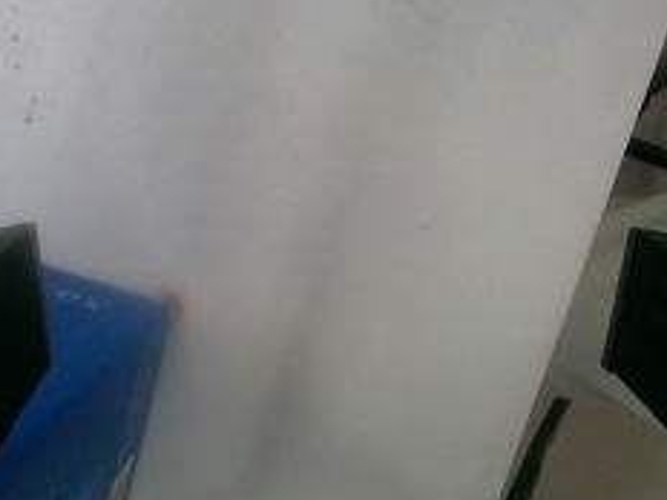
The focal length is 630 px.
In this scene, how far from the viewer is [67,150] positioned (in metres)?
0.235

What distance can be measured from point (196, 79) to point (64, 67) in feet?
0.173

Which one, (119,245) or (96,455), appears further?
(119,245)

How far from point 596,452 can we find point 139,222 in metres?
0.873

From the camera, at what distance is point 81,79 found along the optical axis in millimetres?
231

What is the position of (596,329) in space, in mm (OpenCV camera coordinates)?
(149, 45, 378)

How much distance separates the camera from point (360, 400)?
0.819 feet

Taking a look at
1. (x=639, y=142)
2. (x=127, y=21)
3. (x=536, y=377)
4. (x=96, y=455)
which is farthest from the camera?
(x=639, y=142)

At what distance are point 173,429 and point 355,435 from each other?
7.3 cm

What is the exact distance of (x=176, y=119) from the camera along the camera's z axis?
0.765 ft

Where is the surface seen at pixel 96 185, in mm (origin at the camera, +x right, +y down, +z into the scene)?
(-94, -26, 237)

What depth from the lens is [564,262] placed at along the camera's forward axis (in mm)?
242

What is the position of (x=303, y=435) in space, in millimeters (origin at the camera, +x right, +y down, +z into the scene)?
(-13, 74, 252)

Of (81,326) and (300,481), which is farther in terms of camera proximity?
(300,481)

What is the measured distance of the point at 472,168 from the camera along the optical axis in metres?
0.236

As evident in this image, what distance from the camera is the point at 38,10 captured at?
22.7 centimetres

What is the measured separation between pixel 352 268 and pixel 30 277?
15.8cm

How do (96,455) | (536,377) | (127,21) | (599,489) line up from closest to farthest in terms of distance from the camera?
(96,455) → (127,21) → (536,377) → (599,489)

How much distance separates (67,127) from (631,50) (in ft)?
0.689

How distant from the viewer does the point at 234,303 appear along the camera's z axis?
24.4 cm

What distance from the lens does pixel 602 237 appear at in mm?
388

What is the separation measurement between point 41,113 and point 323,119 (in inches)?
4.35

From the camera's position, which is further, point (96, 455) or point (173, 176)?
point (173, 176)
